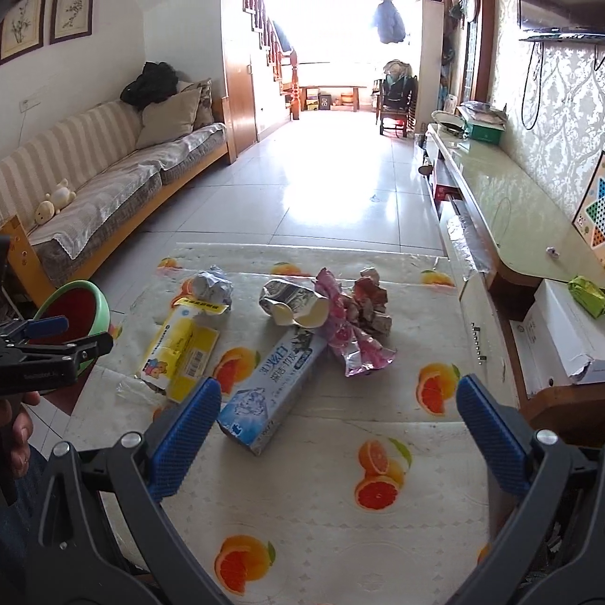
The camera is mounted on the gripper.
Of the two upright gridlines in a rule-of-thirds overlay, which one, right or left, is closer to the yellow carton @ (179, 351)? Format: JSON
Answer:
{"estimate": "left"}
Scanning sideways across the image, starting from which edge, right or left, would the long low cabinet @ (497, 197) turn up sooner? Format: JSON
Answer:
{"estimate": "right"}
